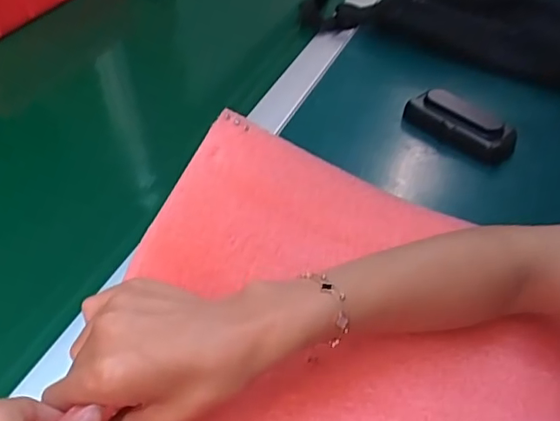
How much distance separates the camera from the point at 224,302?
30.2 centimetres

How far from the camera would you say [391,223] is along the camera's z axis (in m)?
0.42

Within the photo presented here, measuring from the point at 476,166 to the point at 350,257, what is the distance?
179mm

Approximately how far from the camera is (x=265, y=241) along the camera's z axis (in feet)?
1.29

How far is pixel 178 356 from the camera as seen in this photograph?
272 mm

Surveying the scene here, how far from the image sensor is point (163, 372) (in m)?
0.27

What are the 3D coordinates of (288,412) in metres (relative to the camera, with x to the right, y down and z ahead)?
(0.005, 0.122, 0.333)

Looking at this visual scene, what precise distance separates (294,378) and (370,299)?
80 mm

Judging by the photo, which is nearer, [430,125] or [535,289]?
[535,289]

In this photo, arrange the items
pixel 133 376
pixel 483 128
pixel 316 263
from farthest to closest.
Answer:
pixel 483 128 > pixel 316 263 > pixel 133 376

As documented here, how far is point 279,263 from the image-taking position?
0.39 metres

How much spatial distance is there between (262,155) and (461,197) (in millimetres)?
192

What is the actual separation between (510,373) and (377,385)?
8.5 cm

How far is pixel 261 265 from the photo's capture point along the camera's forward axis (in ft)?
1.27

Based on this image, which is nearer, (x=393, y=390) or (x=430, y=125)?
(x=393, y=390)

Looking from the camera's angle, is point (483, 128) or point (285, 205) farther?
point (483, 128)

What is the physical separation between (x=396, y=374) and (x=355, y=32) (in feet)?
1.39

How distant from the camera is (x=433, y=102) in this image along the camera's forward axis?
1.729 feet

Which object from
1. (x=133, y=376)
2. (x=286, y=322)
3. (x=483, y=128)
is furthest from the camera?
(x=483, y=128)

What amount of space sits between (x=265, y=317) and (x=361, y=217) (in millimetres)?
156

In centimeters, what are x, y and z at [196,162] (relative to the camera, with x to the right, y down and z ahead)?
(-6.0, -3.5, 39.6)

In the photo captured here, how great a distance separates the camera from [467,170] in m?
0.51

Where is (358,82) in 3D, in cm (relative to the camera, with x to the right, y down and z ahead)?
(8.1, -13.2, 56.8)
